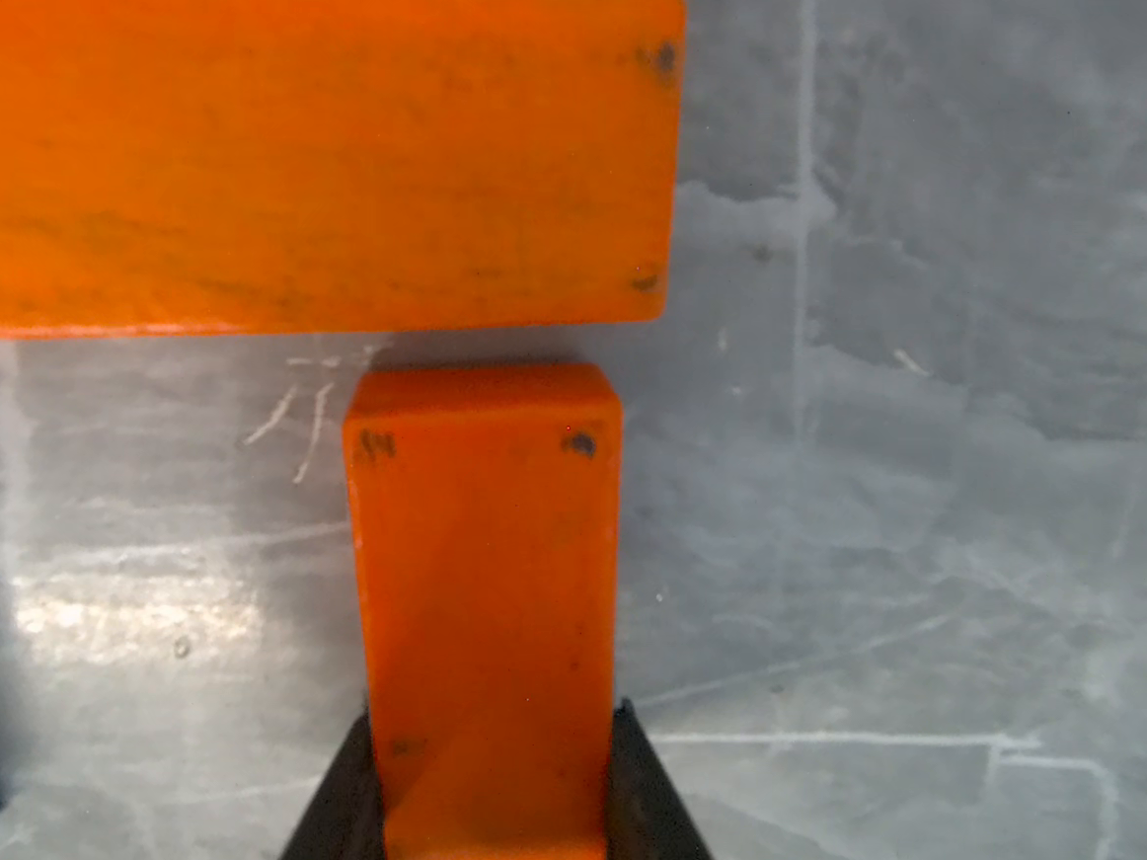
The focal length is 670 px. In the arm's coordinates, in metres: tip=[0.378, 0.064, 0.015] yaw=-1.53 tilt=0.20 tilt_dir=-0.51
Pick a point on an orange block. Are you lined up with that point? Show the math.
Orange block: pixel (145, 161)
Spot straight below the gripper: (503, 751)
Gap right in the image ~ -0.034 m
Gap up in the image ~ 0.075 m
Image right, in the arm's axes = (cos(yaw), sin(yaw)) = (cos(-1.53), sin(-1.53)) = (0.041, -0.999)
Image up, in the arm's axes = (-sin(yaw), cos(yaw)) = (0.999, 0.041)
Move = gap right * image right + gap up * image up = -0.034 * (0.041, -0.999) + 0.075 * (0.999, 0.041) = (0.074, 0.037) m
New position = tip + move = (0.378, 0.064) + (0.074, 0.037) = (0.452, 0.101) m
Distance to move = sqrt(0.074**2 + 0.037**2) = 0.083 m
Lined up (within 0.02 m)? 0.083 >= 0.02, so no
